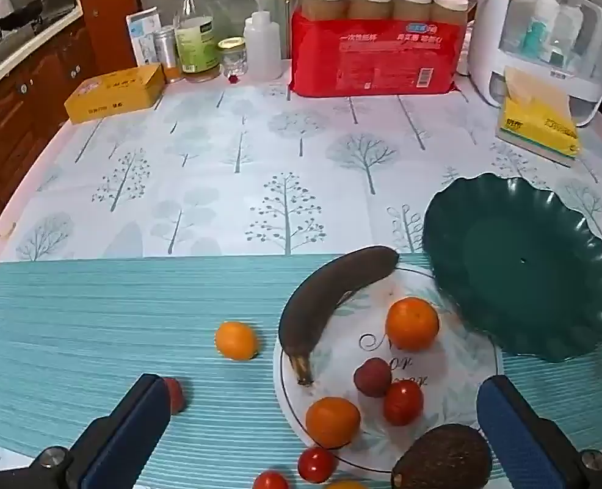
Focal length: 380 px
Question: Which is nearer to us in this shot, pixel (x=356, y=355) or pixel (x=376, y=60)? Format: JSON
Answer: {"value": "pixel (x=356, y=355)"}

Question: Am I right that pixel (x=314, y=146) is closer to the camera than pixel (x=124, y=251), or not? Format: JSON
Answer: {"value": false}

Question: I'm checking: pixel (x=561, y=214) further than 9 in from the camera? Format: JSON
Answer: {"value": true}

